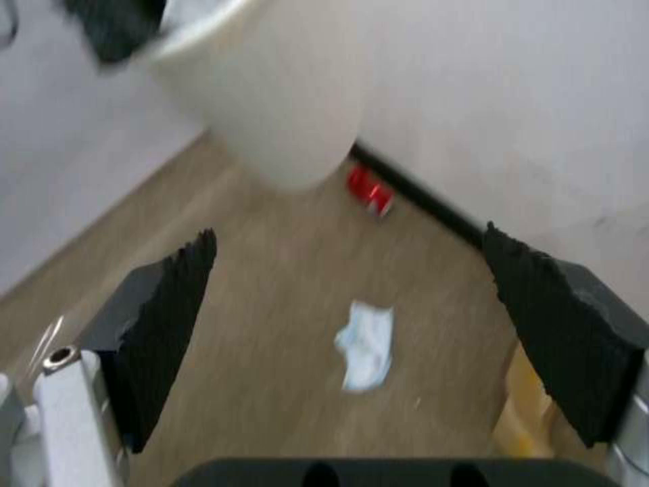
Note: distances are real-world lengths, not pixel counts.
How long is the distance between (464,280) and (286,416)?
0.442m

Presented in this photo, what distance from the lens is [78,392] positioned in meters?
0.064

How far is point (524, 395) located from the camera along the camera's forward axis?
550 mm

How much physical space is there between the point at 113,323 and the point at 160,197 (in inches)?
38.10

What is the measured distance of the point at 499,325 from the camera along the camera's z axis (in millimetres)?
686

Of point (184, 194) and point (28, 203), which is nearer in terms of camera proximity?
point (28, 203)

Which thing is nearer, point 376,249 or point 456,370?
point 456,370

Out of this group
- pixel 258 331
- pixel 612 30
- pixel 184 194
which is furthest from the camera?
pixel 184 194

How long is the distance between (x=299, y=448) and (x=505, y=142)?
560 mm

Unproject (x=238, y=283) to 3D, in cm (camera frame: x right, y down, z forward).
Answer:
(-21.0, 7.4, 79.9)

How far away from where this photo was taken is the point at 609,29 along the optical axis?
417 millimetres

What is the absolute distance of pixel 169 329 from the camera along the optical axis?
0.091 m

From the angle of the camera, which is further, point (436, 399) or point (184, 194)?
point (184, 194)

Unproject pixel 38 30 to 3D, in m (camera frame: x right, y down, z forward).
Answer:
(-0.576, -0.320, 0.664)

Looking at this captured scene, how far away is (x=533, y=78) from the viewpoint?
506mm

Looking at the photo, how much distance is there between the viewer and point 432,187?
30.54 inches

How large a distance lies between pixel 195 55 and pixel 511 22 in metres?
0.464

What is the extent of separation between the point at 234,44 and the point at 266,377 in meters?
0.534

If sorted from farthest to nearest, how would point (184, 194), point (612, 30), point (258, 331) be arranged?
point (184, 194) → point (258, 331) → point (612, 30)

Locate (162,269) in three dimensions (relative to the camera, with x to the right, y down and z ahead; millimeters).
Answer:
(-46, 6, 93)

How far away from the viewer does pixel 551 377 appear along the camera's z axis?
0.310 ft

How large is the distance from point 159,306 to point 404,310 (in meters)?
0.676

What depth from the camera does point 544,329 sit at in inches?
3.80
